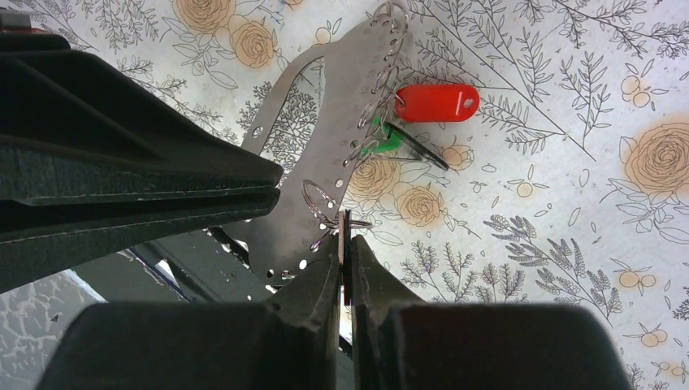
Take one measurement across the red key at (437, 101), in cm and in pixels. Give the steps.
Real size ≈ 2.0 cm
Edge pixels: (437, 84), (437, 121)
Apparent size = 121 − 84 = 37 px
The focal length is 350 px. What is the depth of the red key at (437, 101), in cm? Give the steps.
Distance from the camera = focal length × real size ÷ apparent size = 350 × 2.0 ÷ 37 = 18.9 cm
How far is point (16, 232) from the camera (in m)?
0.085
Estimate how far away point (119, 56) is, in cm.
23.5
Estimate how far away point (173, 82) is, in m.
0.234
